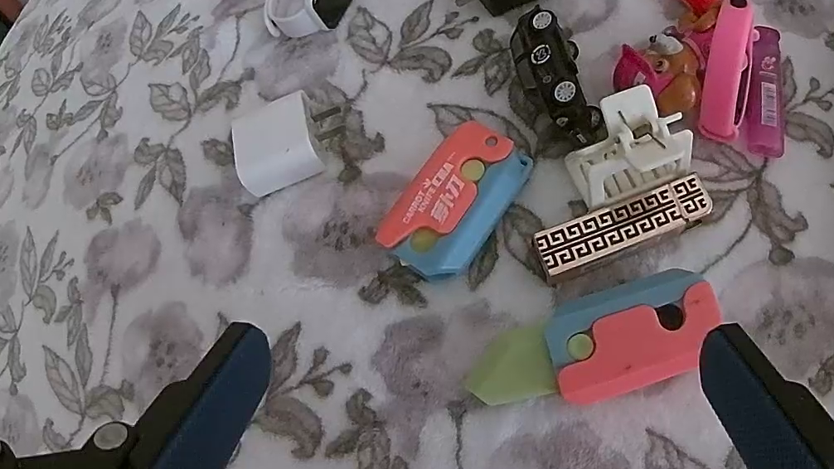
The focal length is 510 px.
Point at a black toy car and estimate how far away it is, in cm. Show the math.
Location: (554, 74)
Opposite edges: (522, 90), (577, 71)
Size in pixels = sqrt((577 - 522)^2 + (90 - 71)^2) = 58 px
True size ≈ 2.7 cm
Depth = focal length * true size / size in pixels = 510 * 2.7 / 58 = 23.7 cm
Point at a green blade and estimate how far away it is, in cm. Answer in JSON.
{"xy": [516, 368], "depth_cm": 18.9}
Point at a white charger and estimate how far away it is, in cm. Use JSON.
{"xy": [277, 144], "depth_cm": 23.4}
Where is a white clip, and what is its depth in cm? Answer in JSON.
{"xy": [627, 147], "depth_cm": 19.2}
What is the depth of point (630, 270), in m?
0.214
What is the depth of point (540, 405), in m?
0.194
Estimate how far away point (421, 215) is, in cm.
21.4
